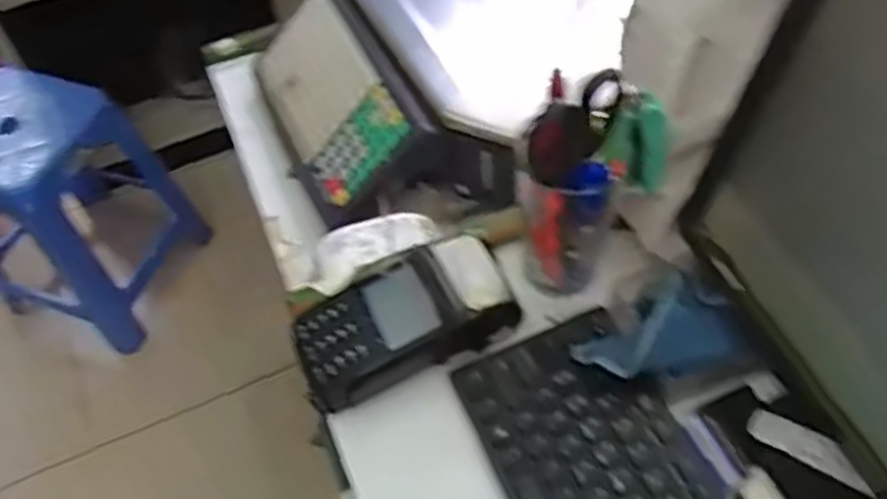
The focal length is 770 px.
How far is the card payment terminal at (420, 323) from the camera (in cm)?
55.7
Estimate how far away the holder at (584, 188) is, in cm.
51.8
